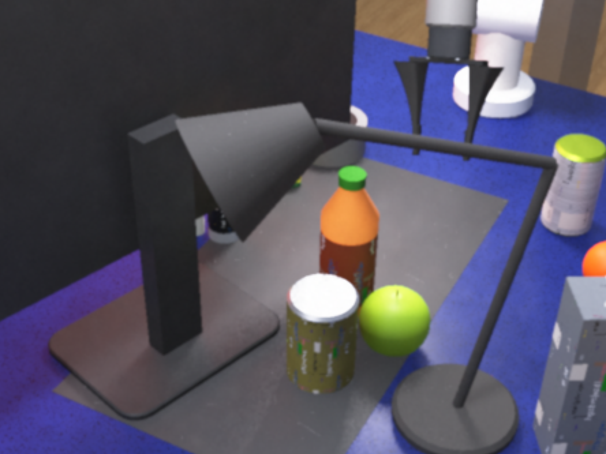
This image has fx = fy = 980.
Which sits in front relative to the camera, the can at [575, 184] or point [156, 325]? Point [156, 325].
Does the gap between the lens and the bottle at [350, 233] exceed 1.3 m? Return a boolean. False
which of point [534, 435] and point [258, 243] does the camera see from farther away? Point [258, 243].
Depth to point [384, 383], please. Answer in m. About 1.051 m.
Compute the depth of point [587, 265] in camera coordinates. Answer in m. About 1.158 m.
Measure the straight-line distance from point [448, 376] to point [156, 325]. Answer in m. About 0.317 m.
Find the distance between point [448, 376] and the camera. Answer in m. About 1.036 m.
